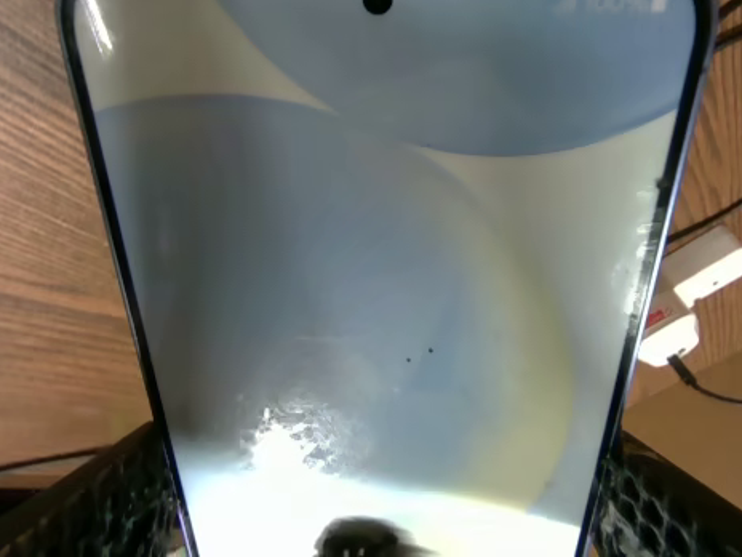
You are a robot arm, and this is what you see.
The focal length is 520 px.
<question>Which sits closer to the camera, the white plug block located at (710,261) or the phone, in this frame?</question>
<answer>phone</answer>
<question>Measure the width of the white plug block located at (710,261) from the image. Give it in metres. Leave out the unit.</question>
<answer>0.054</answer>
